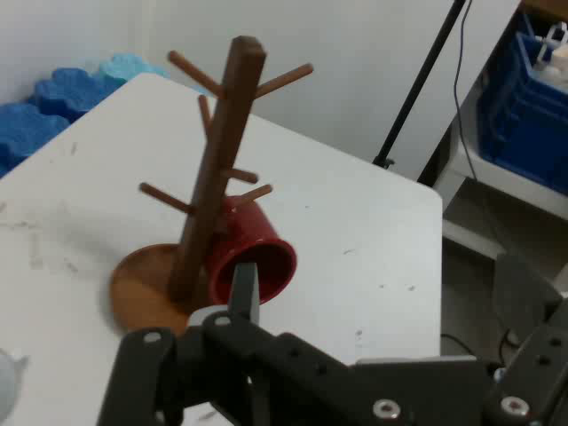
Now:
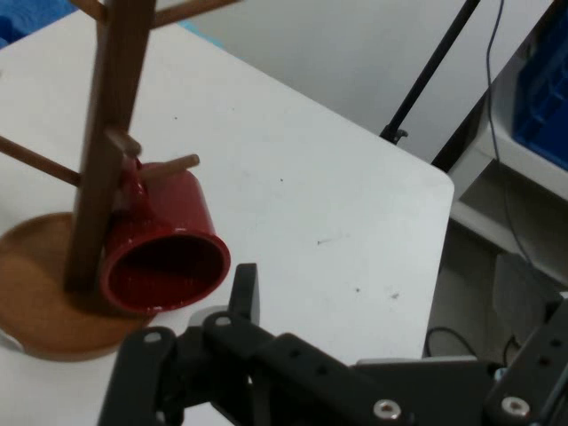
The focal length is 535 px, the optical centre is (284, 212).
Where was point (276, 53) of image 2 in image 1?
[269, 105]
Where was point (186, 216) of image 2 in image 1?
[261, 231]
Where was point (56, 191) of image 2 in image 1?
[141, 230]
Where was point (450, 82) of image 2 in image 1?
[422, 115]
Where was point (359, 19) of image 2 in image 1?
[339, 71]
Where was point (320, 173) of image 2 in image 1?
[335, 198]
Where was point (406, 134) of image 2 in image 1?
[392, 162]
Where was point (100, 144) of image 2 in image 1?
[212, 182]
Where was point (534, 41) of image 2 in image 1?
[485, 72]
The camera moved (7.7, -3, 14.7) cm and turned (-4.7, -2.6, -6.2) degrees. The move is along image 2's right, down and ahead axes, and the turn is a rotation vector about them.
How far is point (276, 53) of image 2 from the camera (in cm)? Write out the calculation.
In image 1: (269, 105)
Lens distortion: small
Corrected for the turn = (269, 105) rotated by (4.7, 2.6, 6.2) degrees = (307, 59)
Shift in x = 307 − 276 = 31 px
Pixels from centre = 307 − 284 = 23 px
Depth = (focal length × move right − pixels from centre × move ahead) ÷ shift = (535 × 7.7 − 23 × 14.7) ÷ 31 = (4119.5 − 338.1) ÷ 31 = 3781.4 ÷ 31 = 122.0 cm
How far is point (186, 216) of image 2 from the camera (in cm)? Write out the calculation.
In image 1: (261, 231)
Lens distortion: small
Corrected for the turn = (261, 231) rotated by (4.7, 2.6, 6.2) degrees = (286, 186)
Shift in x = 286 − 186 = 100 px
Pixels from centre = 286 − 284 = 2 px
Depth = (focal length × move right − pixels from centre × move ahead) ÷ shift = (535 × 7.7 − 2 × 14.7) ÷ 100 = (4119.5 − 29.4) ÷ 100 = 4090.1 ÷ 100 = 40.9 cm
